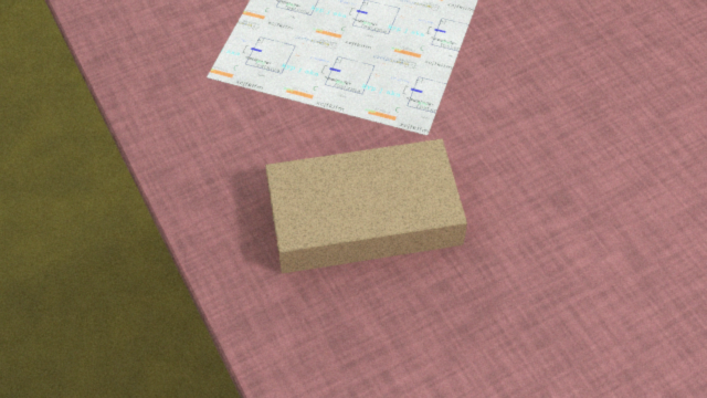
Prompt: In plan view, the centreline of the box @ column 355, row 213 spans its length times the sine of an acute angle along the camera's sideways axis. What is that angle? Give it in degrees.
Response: 80

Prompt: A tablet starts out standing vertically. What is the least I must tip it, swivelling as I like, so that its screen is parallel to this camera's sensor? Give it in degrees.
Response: 56

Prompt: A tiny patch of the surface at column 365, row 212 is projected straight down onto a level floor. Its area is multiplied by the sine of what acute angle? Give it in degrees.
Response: 90

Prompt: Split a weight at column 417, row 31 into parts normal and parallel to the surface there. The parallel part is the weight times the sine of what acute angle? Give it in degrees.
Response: 0

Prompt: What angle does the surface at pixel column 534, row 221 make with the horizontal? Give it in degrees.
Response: 0

